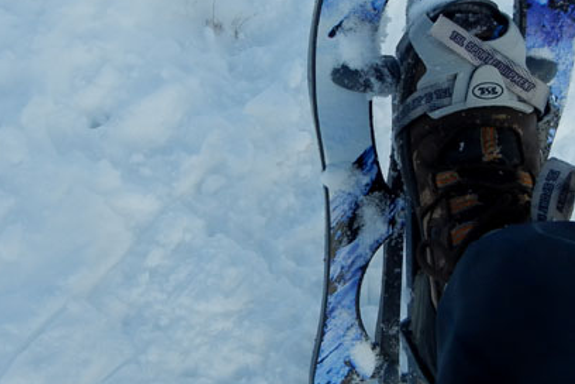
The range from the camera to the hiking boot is twenty-six inches.
